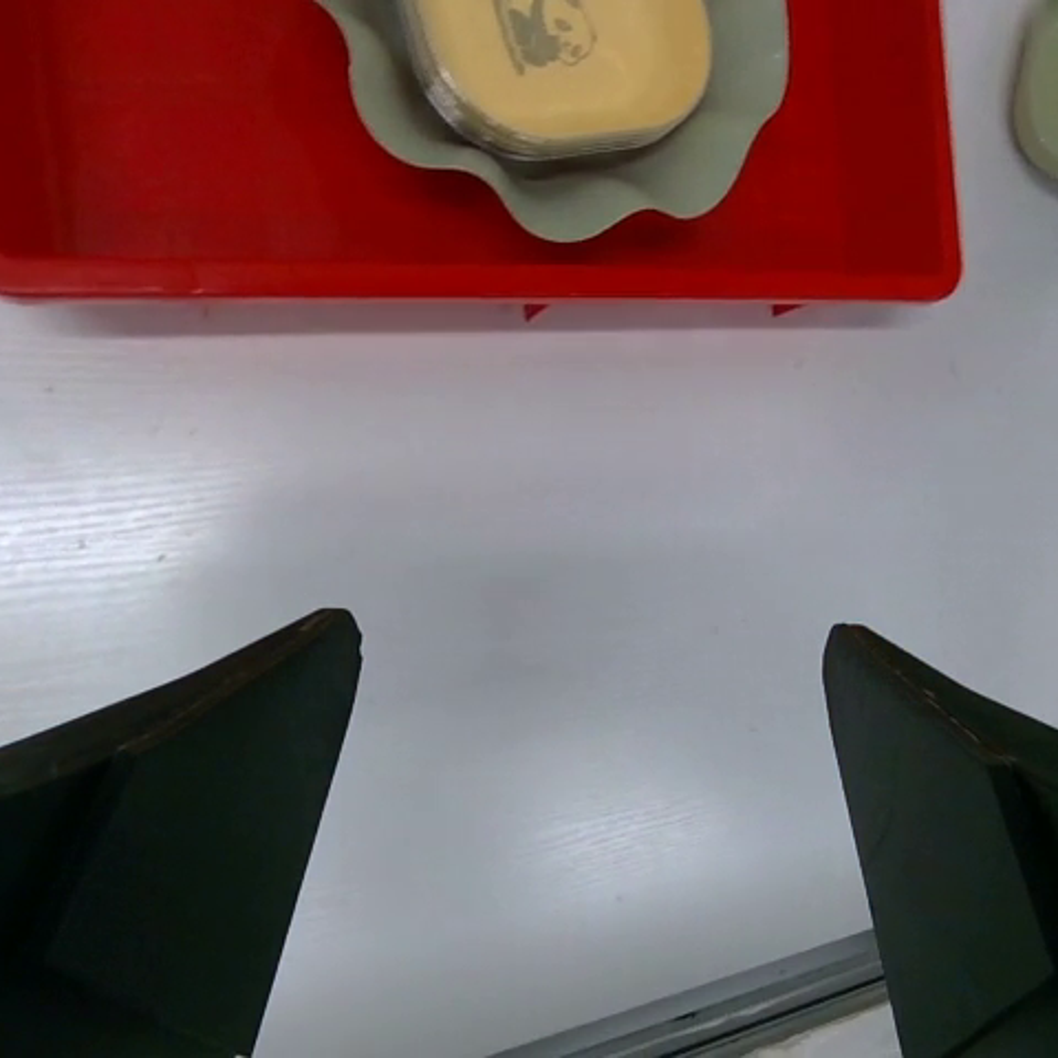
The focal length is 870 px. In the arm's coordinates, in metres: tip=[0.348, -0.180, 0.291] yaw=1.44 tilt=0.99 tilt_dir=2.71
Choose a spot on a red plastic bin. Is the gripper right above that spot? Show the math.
Red plastic bin: pixel (168, 148)
Where the gripper would land: (366, 593)
Offset right in the picture ≈ -0.086 m
Offset up in the picture ≈ 0.189 m
Picture right, in the arm's axes = (cos(yaw), sin(yaw)) = (cos(1.44), sin(1.44)) = (0.130, 0.991)
Picture up, in the arm's axes = (-sin(yaw), cos(yaw)) = (-0.991, 0.130)
Move = offset right * picture right + offset up * picture up = -0.086 * (0.130, 0.991) + 0.189 * (-0.991, 0.130) = (-0.198, -0.061) m
Target = tip + move = (0.348, -0.180) + (-0.198, -0.061) = (0.150, -0.241) m
Length of the move = sqrt((-0.198)^2 + (-0.061)^2) = 0.207 m
Lined up (within 0.02 m)? 0.207 >= 0.02, so no
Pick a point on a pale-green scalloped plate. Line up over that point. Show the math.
Pale-green scalloped plate: pixel (682, 177)
Where the gripper would land: (366, 593)
Offset right in the picture ≈ 0.133 m
Offset up in the picture ≈ 0.195 m
Picture right, in the arm's axes = (cos(yaw), sin(yaw)) = (cos(1.44), sin(1.44)) = (0.130, 0.991)
Picture up, in the arm's axes = (-sin(yaw), cos(yaw)) = (-0.991, 0.130)
Move = offset right * picture right + offset up * picture up = 0.133 * (0.130, 0.991) + 0.195 * (-0.991, 0.130) = (-0.176, 0.157) m
Target = tip + move = (0.348, -0.180) + (-0.176, 0.157) = (0.172, -0.023) m
Length of the move = sqrt((-0.176)^2 + 0.157^2) = 0.236 m
Lined up to begin with (within 0.02 m)? 0.236 >= 0.02, so no
